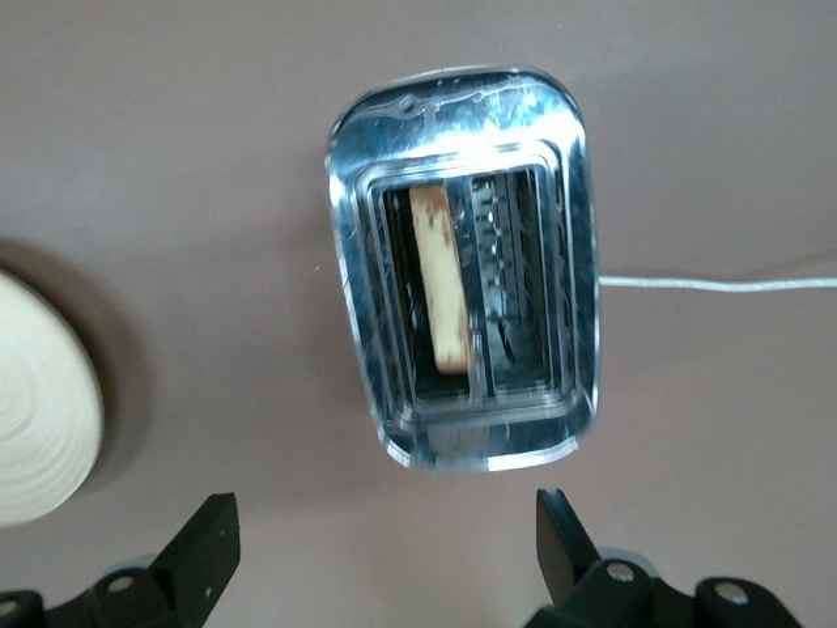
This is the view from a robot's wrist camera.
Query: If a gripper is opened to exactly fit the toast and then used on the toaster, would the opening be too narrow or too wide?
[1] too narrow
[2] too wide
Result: 1
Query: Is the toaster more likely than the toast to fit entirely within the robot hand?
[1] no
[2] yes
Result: 1
